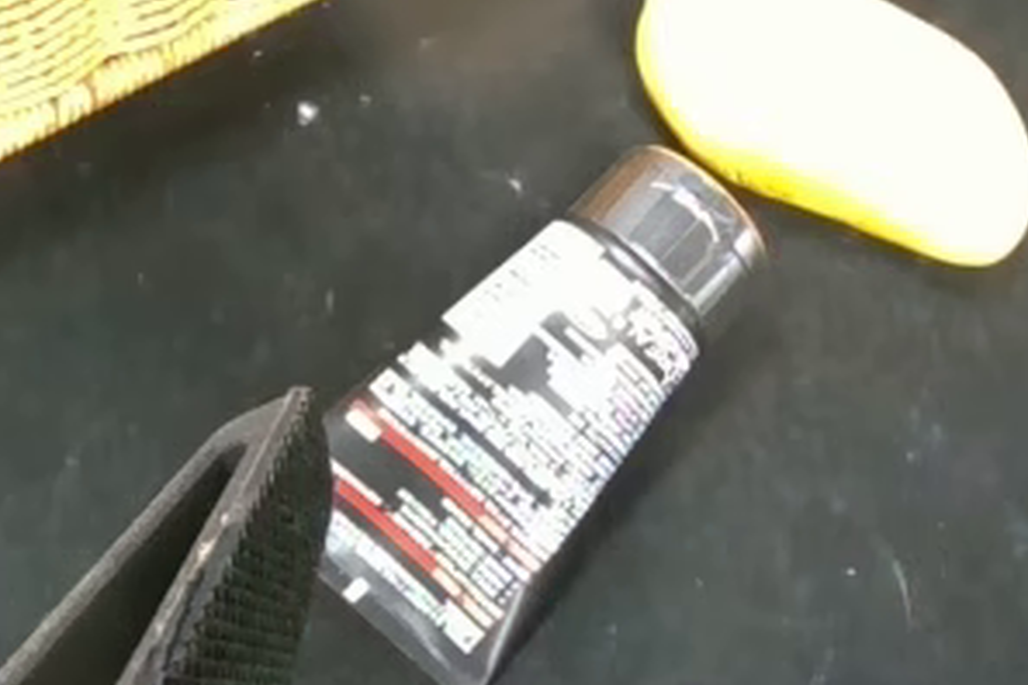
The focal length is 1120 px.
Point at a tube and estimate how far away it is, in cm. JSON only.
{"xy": [534, 403], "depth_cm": 25.7}
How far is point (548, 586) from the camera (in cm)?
26.7
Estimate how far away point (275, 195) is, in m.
0.28
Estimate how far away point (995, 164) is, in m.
0.30
